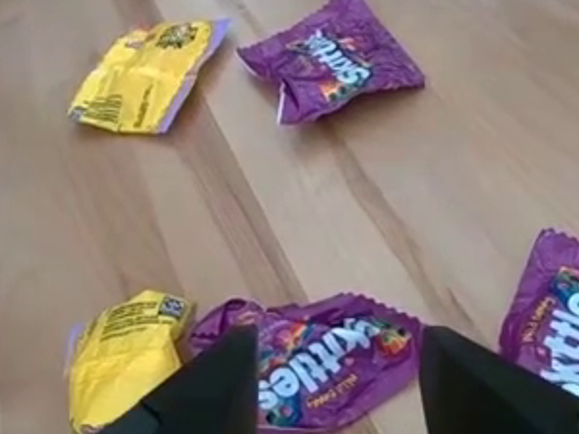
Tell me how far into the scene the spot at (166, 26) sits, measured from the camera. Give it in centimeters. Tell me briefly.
Measured from the camera, the spot at (166, 26) is 37.7 centimeters away.
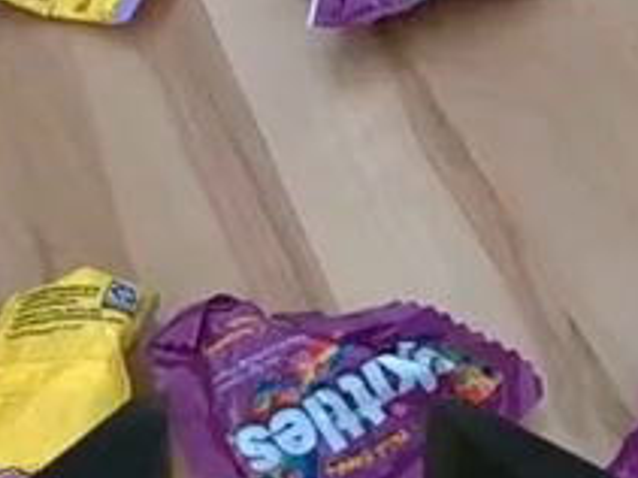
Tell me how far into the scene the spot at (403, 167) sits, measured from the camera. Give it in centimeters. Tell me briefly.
Measured from the camera, the spot at (403, 167) is 26.5 centimeters away.
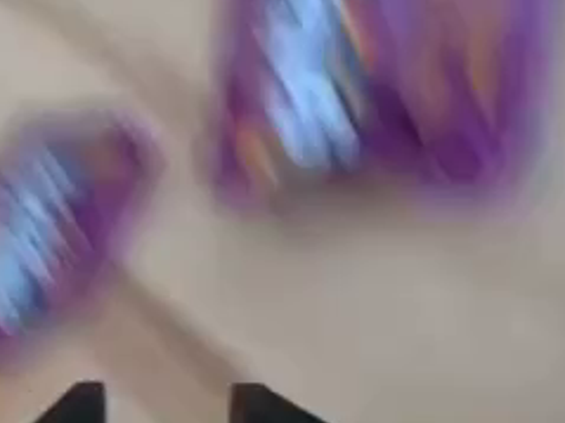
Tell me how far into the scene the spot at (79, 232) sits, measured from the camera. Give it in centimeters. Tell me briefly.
Measured from the camera, the spot at (79, 232) is 19.1 centimeters away.
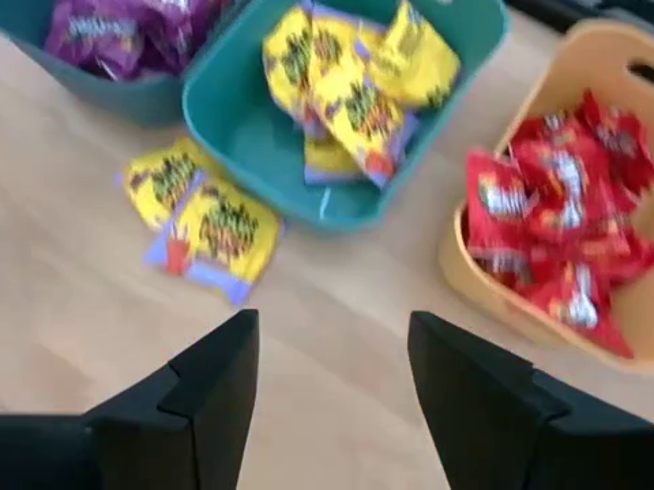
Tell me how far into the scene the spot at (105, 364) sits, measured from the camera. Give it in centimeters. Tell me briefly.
Measured from the camera, the spot at (105, 364) is 29.5 centimeters away.
